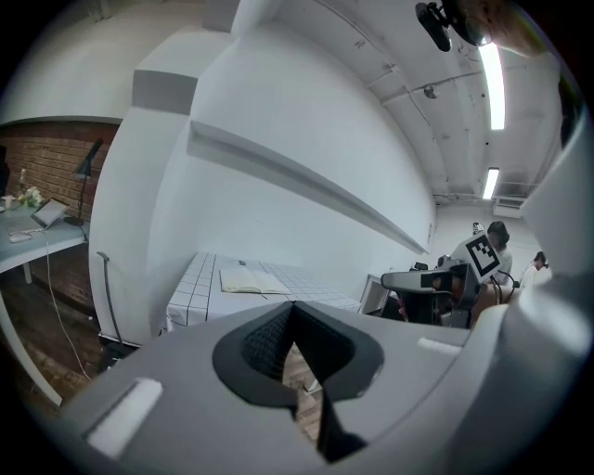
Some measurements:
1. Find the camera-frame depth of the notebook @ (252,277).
616 mm
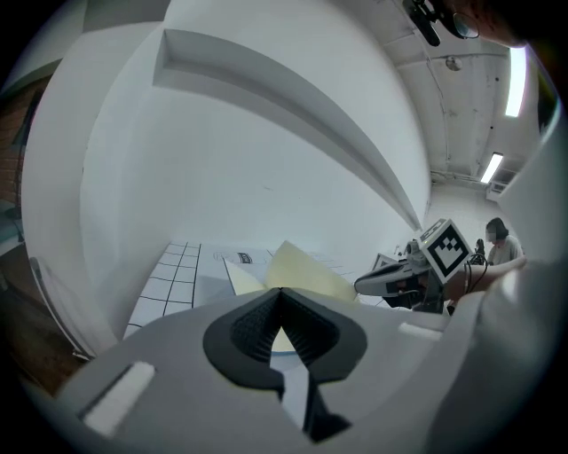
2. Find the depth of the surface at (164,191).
375 mm
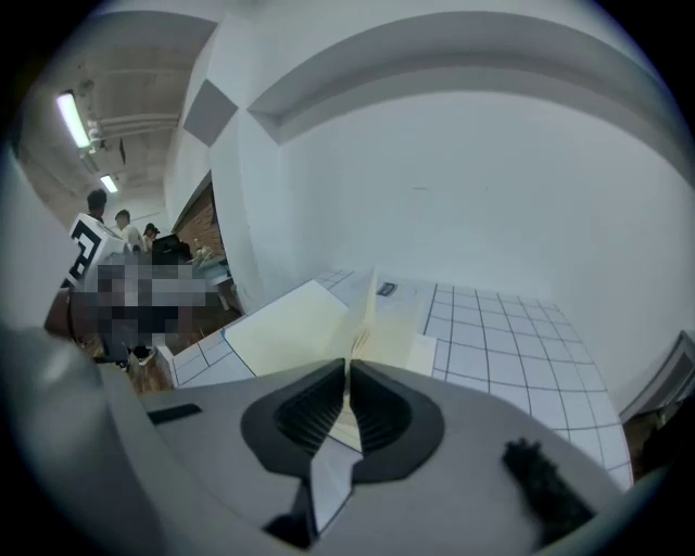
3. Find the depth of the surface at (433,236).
433 mm
